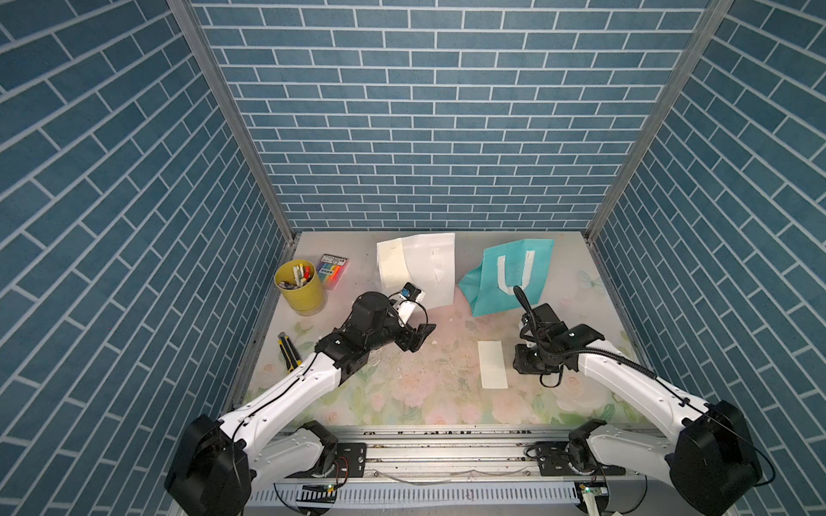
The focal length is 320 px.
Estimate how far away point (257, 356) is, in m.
0.933
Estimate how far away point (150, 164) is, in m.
0.638
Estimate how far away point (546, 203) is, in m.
1.161
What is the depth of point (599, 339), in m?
0.585
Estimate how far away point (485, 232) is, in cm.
125.4
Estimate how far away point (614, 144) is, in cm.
98.4
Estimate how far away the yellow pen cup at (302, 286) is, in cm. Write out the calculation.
Actual size: about 18.9 cm
Opposite edges: (284, 261), (321, 311)
Size in the image = sqrt((321 - 284)^2 + (311 - 261)^2) = 62 px
Depth = focal length * actual size / size in the image = 320 * 18.9 / 62 = 97.5 cm
